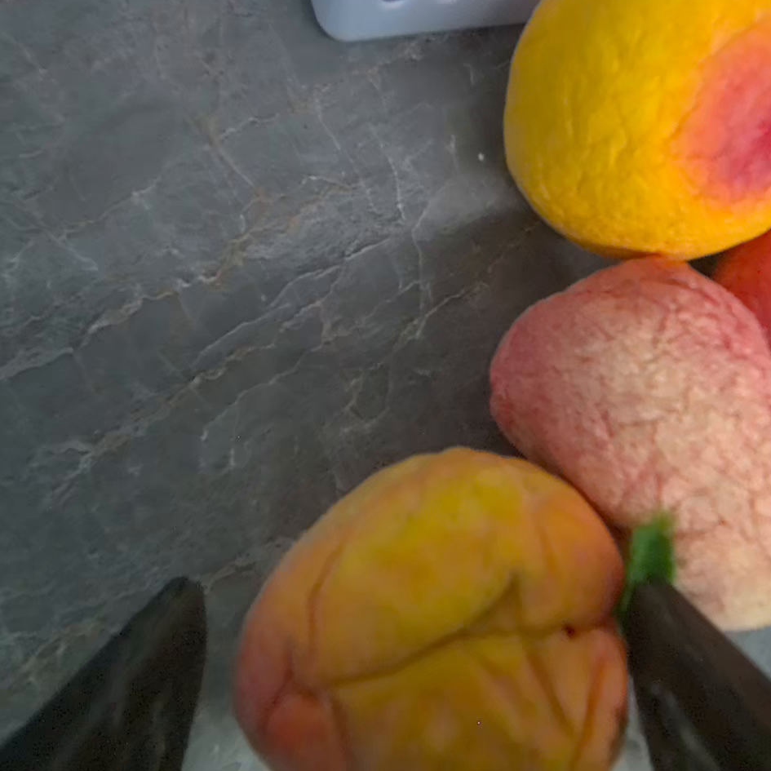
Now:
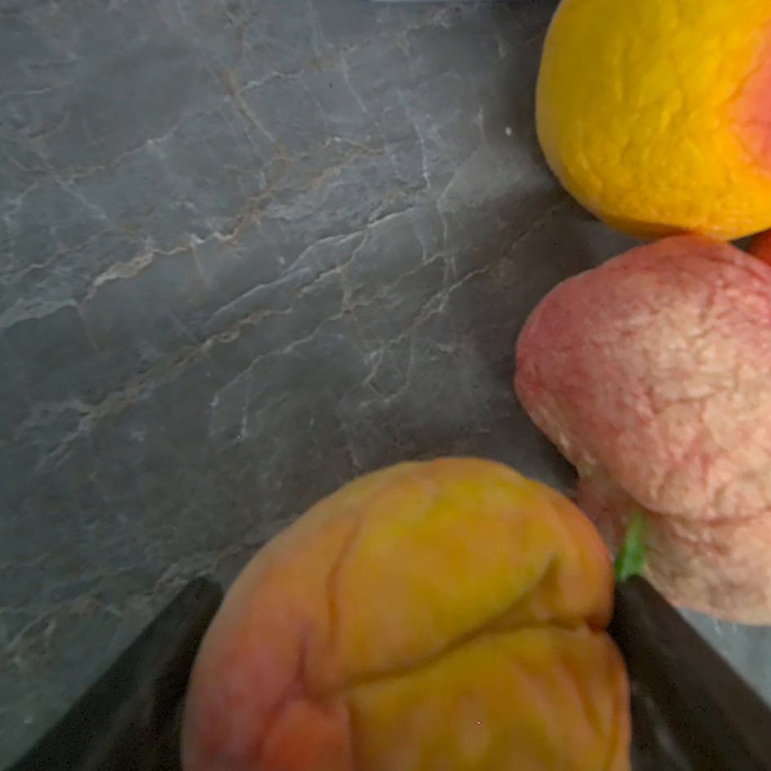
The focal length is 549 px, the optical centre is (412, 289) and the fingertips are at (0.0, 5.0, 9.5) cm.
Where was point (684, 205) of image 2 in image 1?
[640, 232]
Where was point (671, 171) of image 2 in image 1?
[623, 203]
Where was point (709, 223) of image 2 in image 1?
[667, 247]
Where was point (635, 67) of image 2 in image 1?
[583, 107]
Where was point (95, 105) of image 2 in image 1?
[83, 163]
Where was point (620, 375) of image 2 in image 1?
[578, 400]
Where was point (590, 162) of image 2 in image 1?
[550, 193]
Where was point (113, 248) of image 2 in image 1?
[105, 297]
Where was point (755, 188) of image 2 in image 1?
[704, 217]
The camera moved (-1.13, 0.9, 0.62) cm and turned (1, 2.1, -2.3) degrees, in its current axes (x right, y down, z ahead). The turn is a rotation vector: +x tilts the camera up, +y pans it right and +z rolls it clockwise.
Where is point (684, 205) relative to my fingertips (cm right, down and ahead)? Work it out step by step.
In image 1: (640, 232)
Lens distortion: small
With the camera's turn undone = (640, 232) rotated by (-1, -2.1, 2.3) degrees = (618, 251)
Disparity in x = 618 - 684 = -66 px
Pixels from centre = 618 - 412 = 206 px
Depth = (focal length · move right - pixels from centre · move ahead) / disparity = (549 · (-1.13) - 206 · 0.62) / (-66) = (-620.37 - 127.72) / (-66) = -748.09 / (-66) = 11.3 cm
Right of the camera = (x - centre x) · depth / focal length = (684 - 412) · 11.3 / 549 = 5.6 cm
Down from the camera = (y - centre y) · depth / focal length = (205 - 289) · 11.3 / 549 = -1.7 cm
Offset = (right, down, depth) - fingertips = (5.6, -1.7, 11.3) - (0.0, 5.0, 9.5) = (5.6, -6.7, 1.8) cm
Between the fingers? no
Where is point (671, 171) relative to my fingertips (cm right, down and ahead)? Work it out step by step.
In image 1: (623, 203)
Lens distortion: small
With the camera's turn undone = (623, 203) rotated by (-1, -2.1, 2.3) degrees = (603, 222)
Disparity in x = 603 - 671 = -68 px
Pixels from centre = 603 - 412 = 191 px
Depth = (focal length · move right - pixels from centre · move ahead) / disparity = (549 · (-1.13) - 191 · 0.62) / (-68) = (-620.37 - 118.42) / (-68) = -738.79 / (-68) = 10.9 cm
Right of the camera = (x - centre x) · depth / focal length = (671 - 412) · 10.9 / 549 = 5.1 cm
Down from the camera = (y - centre y) · depth / focal length = (171 - 289) · 10.9 / 549 = -2.3 cm
Offset = (right, down, depth) - fingertips = (5.1, -2.3, 10.9) - (0.0, 5.0, 9.5) = (5.1, -7.3, 1.4) cm
Between the fingers? no
